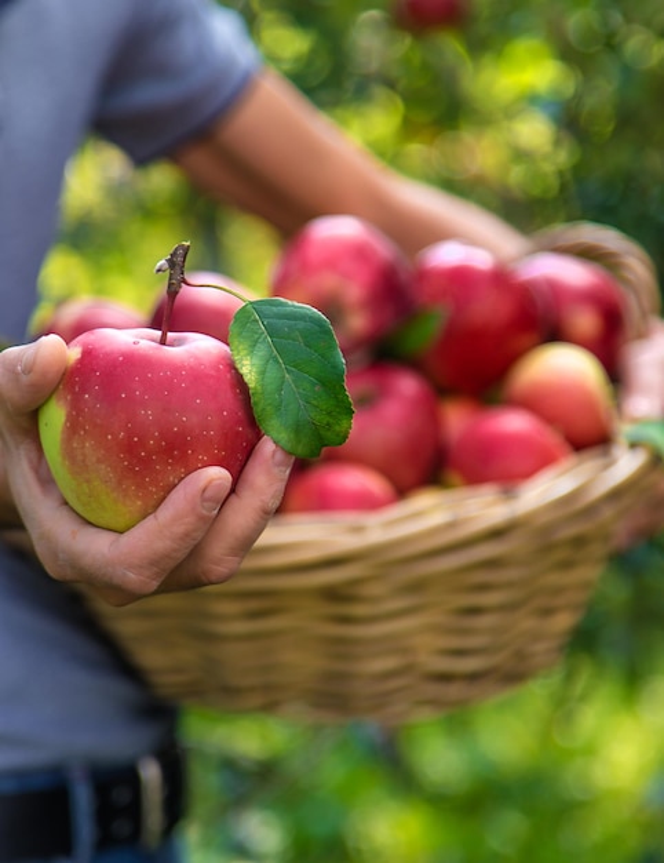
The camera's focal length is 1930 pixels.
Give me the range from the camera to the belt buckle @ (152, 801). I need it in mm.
928 millimetres

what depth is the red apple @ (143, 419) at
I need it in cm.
69.3 centimetres

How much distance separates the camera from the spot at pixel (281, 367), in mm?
681 millimetres

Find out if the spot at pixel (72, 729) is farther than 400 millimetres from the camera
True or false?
true

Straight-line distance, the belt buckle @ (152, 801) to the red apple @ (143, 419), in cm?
29.8 centimetres

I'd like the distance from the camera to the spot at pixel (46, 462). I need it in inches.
28.2 inches

